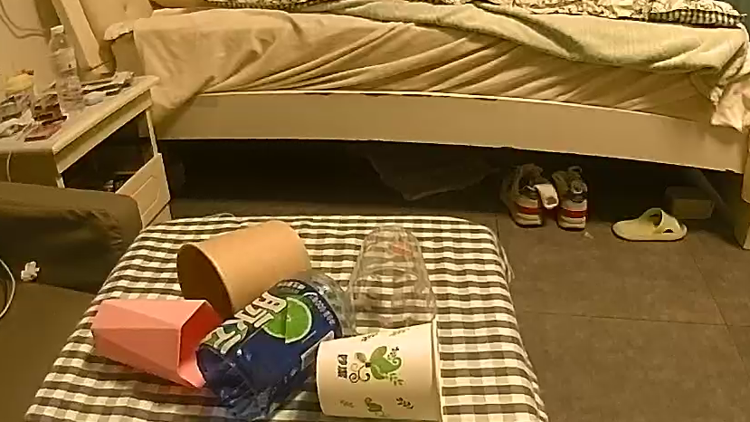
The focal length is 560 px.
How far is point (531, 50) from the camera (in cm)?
126.2
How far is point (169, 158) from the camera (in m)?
1.730
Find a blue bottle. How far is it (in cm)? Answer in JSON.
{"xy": [256, 359], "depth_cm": 36.4}
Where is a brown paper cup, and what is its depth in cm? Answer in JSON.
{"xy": [225, 270], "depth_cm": 41.4}
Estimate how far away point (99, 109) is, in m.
1.164
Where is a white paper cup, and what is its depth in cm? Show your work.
Position in the image: (372, 376)
Endpoints: (316, 382), (439, 372)
Apparent span = √((439 - 316)² + (382 - 372)²) = 123 px
Actual span ≈ 8.0 cm
Distance from the camera = focal length · actual span / apparent span = 560 · 8.0 / 123 = 36.4 cm
